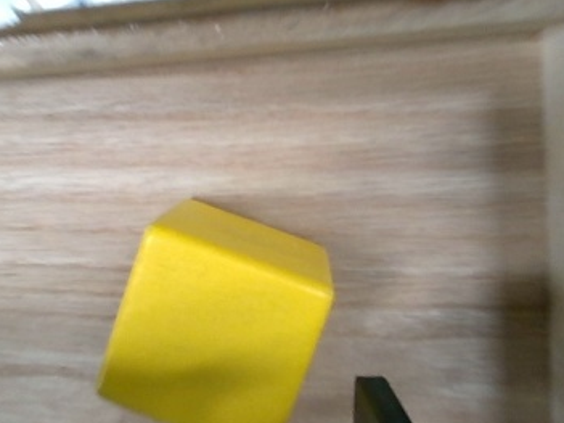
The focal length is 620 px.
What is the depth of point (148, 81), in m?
0.205
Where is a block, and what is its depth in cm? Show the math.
Position in the image: (217, 325)
Opposite edges: (124, 292), (313, 361)
Apparent span = √((313 − 124)² + (361 − 292)²) = 201 px
Actual span ≈ 5.4 cm
Depth = focal length × actual span ÷ apparent span = 620 × 5.4 ÷ 201 = 16.7 cm
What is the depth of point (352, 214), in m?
0.205
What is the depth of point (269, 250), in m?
0.181
